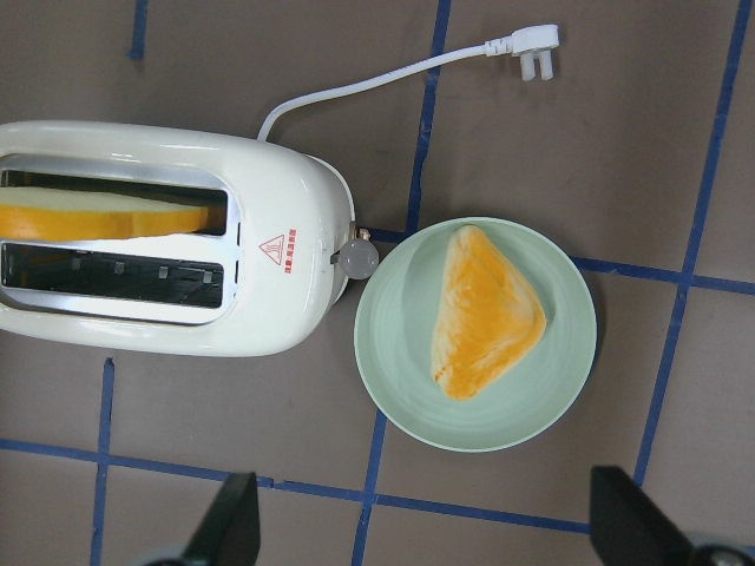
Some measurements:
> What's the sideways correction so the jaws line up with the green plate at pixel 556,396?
Something like 0.136 metres right.
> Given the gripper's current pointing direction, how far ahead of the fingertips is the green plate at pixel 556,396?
Approx. 0.297 metres.
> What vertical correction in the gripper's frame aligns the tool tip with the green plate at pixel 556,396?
Go 0.071 metres down.
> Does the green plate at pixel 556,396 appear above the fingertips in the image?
Yes.
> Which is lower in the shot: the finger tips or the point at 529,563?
In the shot, the point at 529,563 appears lower than the finger tips.
